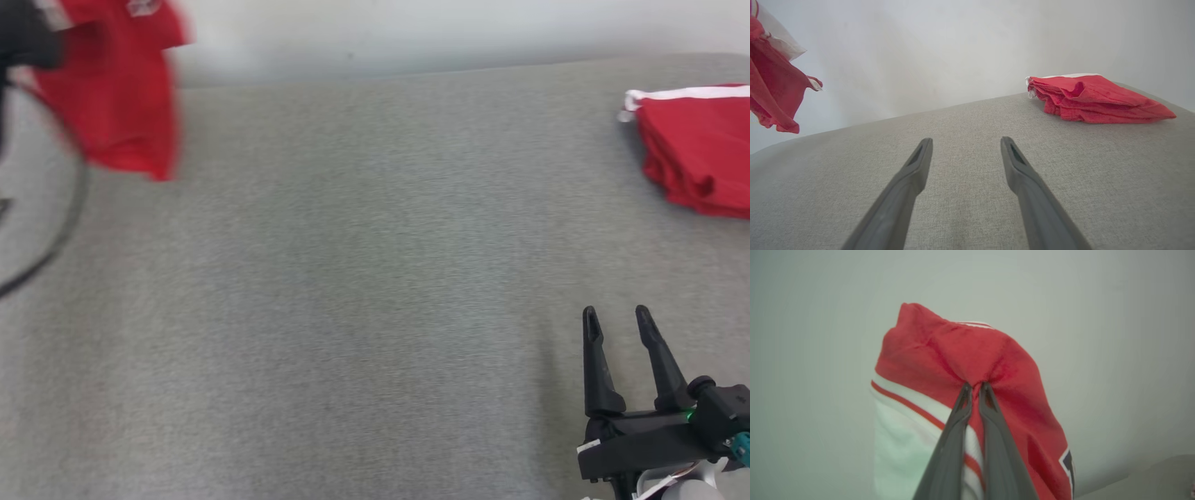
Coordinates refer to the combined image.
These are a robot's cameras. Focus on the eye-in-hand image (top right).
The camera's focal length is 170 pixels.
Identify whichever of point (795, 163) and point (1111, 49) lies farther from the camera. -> I think point (1111, 49).
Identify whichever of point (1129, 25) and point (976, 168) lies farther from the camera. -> I think point (1129, 25).
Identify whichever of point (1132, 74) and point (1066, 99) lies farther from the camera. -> I think point (1132, 74).
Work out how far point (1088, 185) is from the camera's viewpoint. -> 0.170 meters from the camera.
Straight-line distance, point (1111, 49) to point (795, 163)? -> ~0.848 meters
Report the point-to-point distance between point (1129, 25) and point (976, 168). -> That's roughly 0.629 meters.
